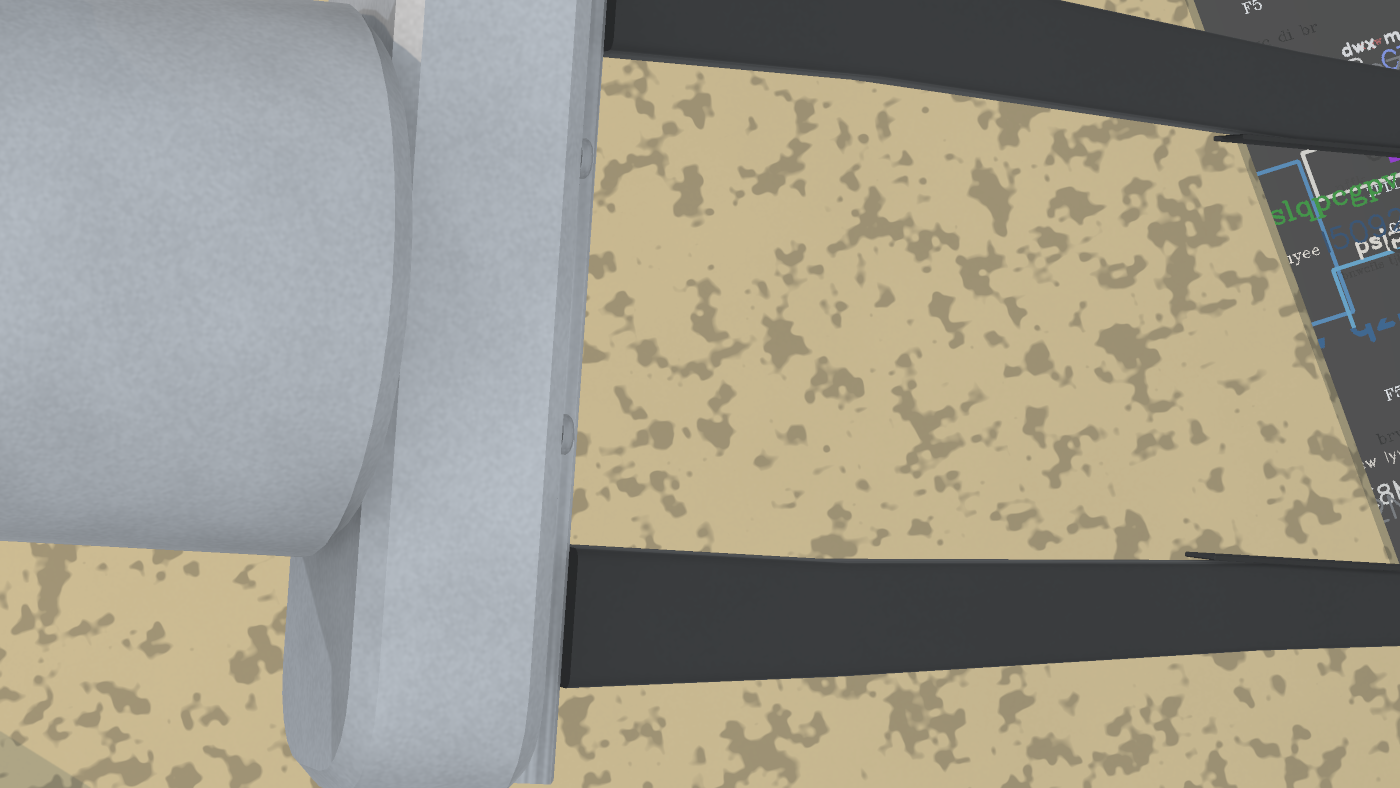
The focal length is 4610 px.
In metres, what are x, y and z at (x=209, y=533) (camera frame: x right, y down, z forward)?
(-0.059, 0.017, 0.554)

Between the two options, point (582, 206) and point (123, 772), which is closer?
point (582, 206)

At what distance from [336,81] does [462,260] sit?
2.8cm

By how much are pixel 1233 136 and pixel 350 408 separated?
0.446ft

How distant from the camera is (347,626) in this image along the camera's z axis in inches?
22.04

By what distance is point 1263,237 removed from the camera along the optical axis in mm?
861

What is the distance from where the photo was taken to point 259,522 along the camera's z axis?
55.2 centimetres

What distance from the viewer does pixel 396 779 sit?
56.2 centimetres

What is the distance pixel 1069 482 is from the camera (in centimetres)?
85.1

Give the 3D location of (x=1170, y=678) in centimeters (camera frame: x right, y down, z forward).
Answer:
(8.6, 5.2, 84.2)

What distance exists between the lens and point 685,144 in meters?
0.865

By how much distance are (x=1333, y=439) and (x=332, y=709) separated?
0.332 m

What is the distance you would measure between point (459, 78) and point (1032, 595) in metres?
0.105

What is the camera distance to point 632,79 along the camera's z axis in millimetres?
868

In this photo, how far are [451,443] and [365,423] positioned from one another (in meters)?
0.018

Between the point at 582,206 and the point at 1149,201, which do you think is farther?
the point at 1149,201

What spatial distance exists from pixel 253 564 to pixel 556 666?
27.5 centimetres

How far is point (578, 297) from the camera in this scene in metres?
0.579

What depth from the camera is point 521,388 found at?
56.1cm

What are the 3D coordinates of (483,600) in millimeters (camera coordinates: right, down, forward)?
(-26, 25, 560)

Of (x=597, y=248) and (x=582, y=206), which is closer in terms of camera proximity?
(x=582, y=206)
